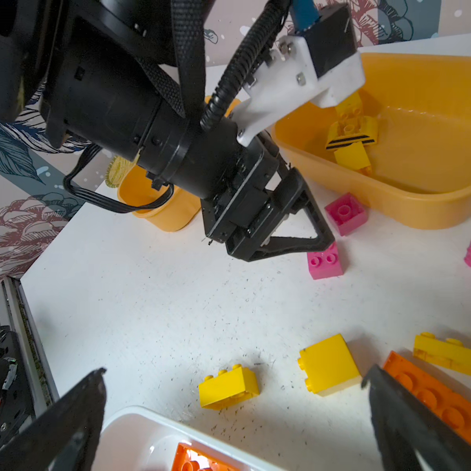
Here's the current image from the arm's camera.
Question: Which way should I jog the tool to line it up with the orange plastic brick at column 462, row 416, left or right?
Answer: right

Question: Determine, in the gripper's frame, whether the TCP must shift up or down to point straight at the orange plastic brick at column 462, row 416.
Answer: down

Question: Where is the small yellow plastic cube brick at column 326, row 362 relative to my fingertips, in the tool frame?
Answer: 7.4 cm to the right, 9.9 cm down, 8.5 cm forward

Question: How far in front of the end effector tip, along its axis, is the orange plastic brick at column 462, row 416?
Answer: approx. 4.3 cm

